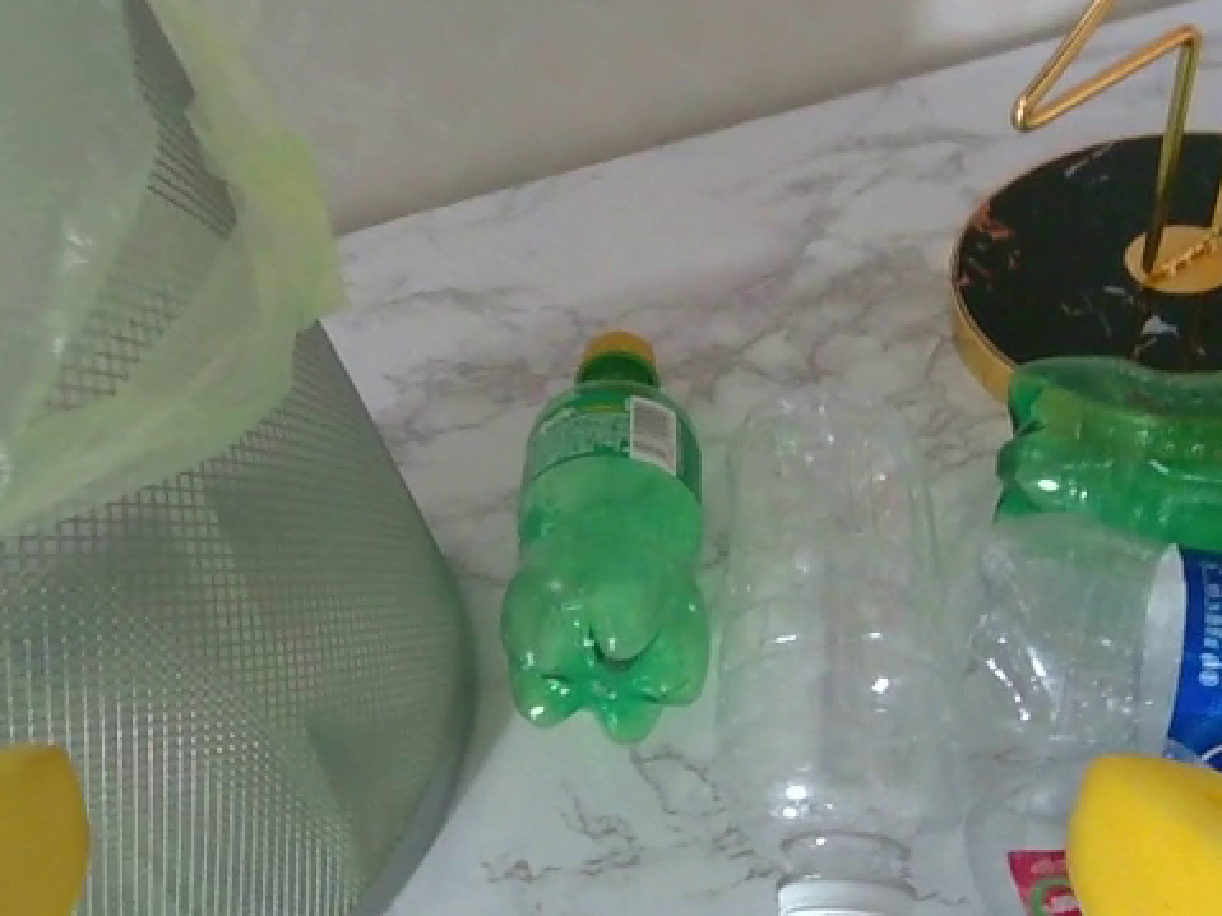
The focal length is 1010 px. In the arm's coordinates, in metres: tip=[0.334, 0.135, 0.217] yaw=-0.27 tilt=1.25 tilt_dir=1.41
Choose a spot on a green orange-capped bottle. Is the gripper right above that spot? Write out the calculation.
Green orange-capped bottle: pixel (611, 552)
Where the gripper would land: below the picture
Gap right in the picture ≈ -0.035 m
Gap up in the picture ≈ 0.145 m
Picture right, in the arm's axes = (cos(yaw), sin(yaw)) = (cos(-0.27), sin(-0.27)) = (0.964, -0.267)
Picture up, in the arm's axes = (-sin(yaw), cos(yaw)) = (0.267, 0.964)
Move = gap right × picture right + gap up × picture up = -0.035 × (0.964, -0.267) + 0.145 × (0.267, 0.964) = (0.005, 0.149) m
New position = tip + move = (0.334, 0.135) + (0.005, 0.149) = (0.339, 0.284) m
Length of the move = √(0.005² + 0.149²) = 0.149 m
Lined up (within 0.02 m)? 0.149 ≥ 0.02, so no
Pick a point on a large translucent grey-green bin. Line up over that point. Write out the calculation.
Large translucent grey-green bin: pixel (215, 641)
Where the gripper would land: below the picture
Gap right in the picture ≈ -0.105 m
Gap up in the picture ≈ 0.081 m
Picture right, in the arm's axes = (cos(yaw), sin(yaw)) = (cos(-0.27), sin(-0.27)) = (0.964, -0.267)
Picture up, in the arm's axes = (-sin(yaw), cos(yaw)) = (0.267, 0.964)
Move = gap right × picture right + gap up × picture up = -0.105 × (0.964, -0.267) + 0.081 × (0.267, 0.964) = (-0.080, 0.106) m
New position = tip + move = (0.334, 0.135) + (-0.080, 0.106) = (0.254, 0.241) m
Length of the move = √((-0.080)² + 0.106²) = 0.133 m
Lined up to begin with (within 0.02 m)? 0.133 ≥ 0.02, so no
